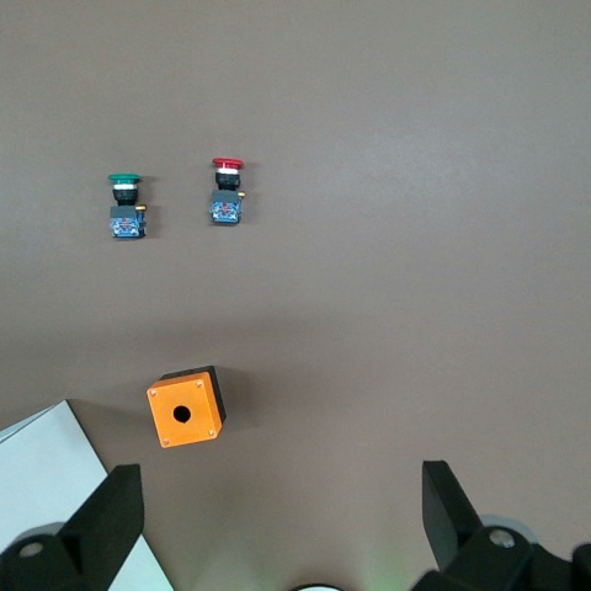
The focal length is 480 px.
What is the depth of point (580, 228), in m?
0.604
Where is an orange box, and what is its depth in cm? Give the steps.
Position in the image: (186, 405)
Edge pixels: (180, 372), (194, 443)
Apparent size = √((194 − 180)² + (443 − 372)²) = 72 px
Real size ≈ 8.8 cm
Distance from the camera = focal length × real size / apparent size = 480 × 8.8 / 72 = 58.7 cm
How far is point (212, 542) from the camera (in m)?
0.675
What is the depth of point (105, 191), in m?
0.607
